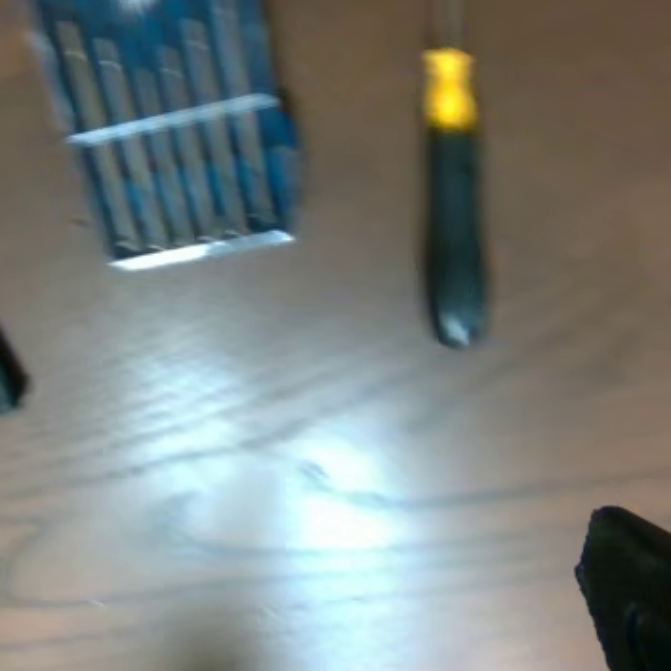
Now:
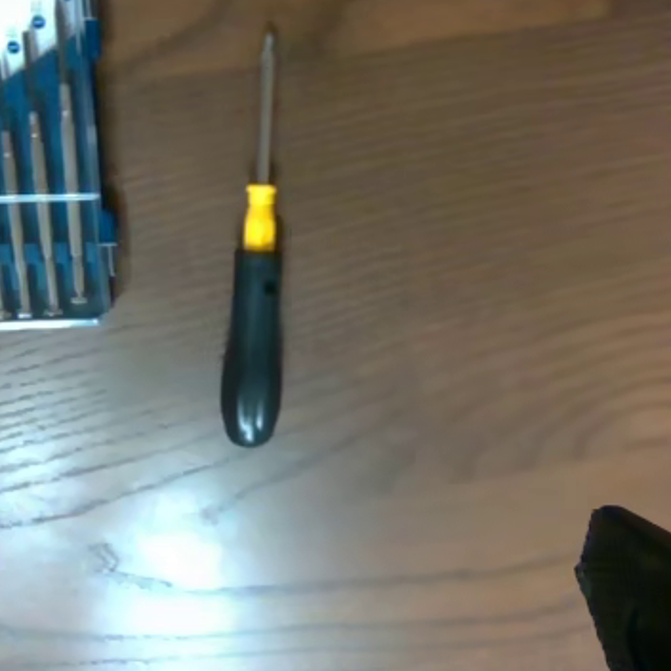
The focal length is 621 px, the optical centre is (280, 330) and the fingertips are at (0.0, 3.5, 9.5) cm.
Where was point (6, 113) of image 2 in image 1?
[168, 25]
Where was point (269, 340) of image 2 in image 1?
[471, 228]
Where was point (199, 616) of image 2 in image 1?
[406, 527]
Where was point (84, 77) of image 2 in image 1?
out of view
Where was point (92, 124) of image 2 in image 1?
[259, 19]
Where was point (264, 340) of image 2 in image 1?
[465, 229]
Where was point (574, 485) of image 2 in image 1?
out of view
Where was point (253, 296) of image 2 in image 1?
[449, 182]
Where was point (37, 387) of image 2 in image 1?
[229, 313]
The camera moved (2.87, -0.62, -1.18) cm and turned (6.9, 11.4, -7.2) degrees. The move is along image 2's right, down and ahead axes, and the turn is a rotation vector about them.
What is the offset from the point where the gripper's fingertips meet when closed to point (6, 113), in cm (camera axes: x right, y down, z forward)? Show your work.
In image 1: (168, 25)
Lens distortion: small
Without the rotation = (168, 25) rotated by (-6.9, -11.4, 7.2) degrees = (79, 81)
Disparity in x = 79 - 6 = 73 px
Pixels from centre = 79 - 280 = -201 px
Depth = (focal length * move right - pixels from centre * move ahead) / disparity = (621 * 2.87 - (-201) * (-1.18)) / 73 = (1782.27 - 237.18) / 73 = 1545.09 / 73 = 21.2 cm
Right of the camera ~ -9.4 cm
Down from the camera ~ -7.5 cm
Offset = (right, down, depth) - fingertips = (-9.4, -7.5, 21.2) - (0.0, 3.5, 9.5) = (-9.4, -11.0, 11.7) cm
Between the fingers? no
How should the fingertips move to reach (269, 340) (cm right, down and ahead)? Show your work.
In image 1: (471, 228)
Lens distortion: small
Without the rotation = (471, 228) rotated by (-6.9, -11.4, 7.2) degrees = (347, 322)
Disparity in x = 347 - 269 = 78 px
Pixels from centre = 347 - 280 = 67 px
Depth = (focal length * move right - pixels from centre * move ahead) / disparity = (621 * 2.87 - 67 * (-1.18)) / 78 = (1782.27 - (-79.06)) / 78 = 1861.33 / 78 = 23.9 cm
Right of the camera = (x - centre x) * depth / focal length = (269 - 280) * 23.9 / 621 = -0.4 cm
Down from the camera = (y - centre y) * depth / focal length = (340 - 330) * 23.9 / 621 = 0.4 cm
Offset = (right, down, depth) - fingertips = (-0.4, 0.4, 23.9) - (0.0, 3.5, 9.5) = (-0.4, -3.1, 14.4) cm
Between the fingers? no
